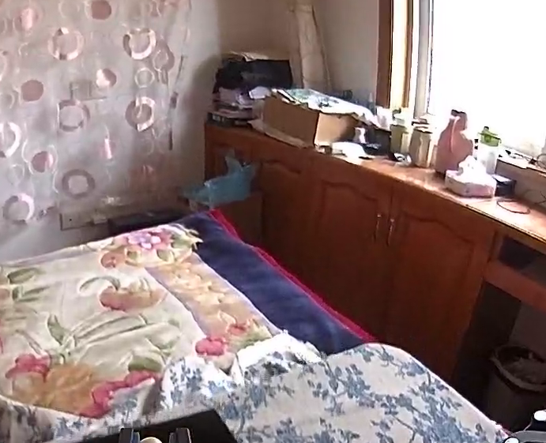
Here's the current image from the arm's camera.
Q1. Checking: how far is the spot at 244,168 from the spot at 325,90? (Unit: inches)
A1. 22.6 inches

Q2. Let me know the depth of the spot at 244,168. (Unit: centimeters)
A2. 209.0 centimeters

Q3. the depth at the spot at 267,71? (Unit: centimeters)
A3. 223.1 centimeters

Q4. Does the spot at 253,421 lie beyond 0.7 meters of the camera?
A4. no

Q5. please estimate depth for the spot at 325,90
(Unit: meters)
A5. 2.257 meters

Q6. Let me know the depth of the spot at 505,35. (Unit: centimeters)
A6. 167.9 centimeters

